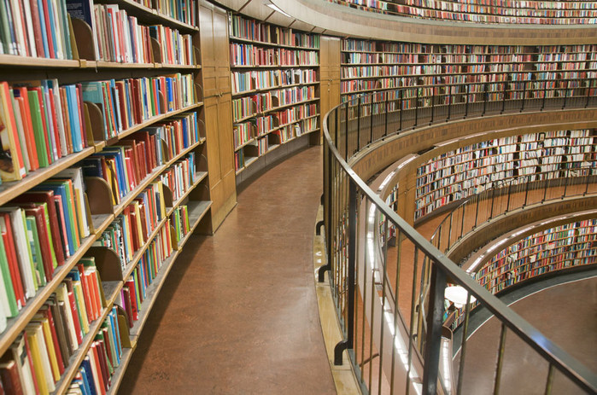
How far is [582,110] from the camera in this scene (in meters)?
9.80

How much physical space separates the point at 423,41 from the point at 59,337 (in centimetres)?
952

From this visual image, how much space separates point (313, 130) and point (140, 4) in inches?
223

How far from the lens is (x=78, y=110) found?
1.63m

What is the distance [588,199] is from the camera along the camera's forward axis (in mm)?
9000

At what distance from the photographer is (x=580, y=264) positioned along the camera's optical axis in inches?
378

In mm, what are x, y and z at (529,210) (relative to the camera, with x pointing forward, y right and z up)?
(8539, 4501, -250)

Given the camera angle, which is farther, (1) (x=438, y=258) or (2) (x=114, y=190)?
(2) (x=114, y=190)

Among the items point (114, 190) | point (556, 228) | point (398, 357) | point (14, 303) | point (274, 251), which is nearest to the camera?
point (14, 303)

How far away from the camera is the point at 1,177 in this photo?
1198mm

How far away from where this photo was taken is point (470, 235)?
24.8 ft

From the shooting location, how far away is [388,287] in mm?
2377

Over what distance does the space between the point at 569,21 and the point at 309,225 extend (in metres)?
11.3

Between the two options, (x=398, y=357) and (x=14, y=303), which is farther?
(x=398, y=357)

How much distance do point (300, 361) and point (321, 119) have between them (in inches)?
252

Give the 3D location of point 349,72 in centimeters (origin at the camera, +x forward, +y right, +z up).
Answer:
(888, 104, 255)

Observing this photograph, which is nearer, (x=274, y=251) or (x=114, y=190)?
(x=114, y=190)

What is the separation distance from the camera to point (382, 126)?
22.7 ft

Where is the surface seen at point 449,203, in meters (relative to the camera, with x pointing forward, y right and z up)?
(9.65, 3.33, -0.13)

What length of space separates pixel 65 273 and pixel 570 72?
1324 cm

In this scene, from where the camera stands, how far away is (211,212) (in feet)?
12.6

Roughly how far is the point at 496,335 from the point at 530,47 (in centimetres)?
809

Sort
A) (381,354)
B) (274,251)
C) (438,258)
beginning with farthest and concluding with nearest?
1. (274,251)
2. (381,354)
3. (438,258)
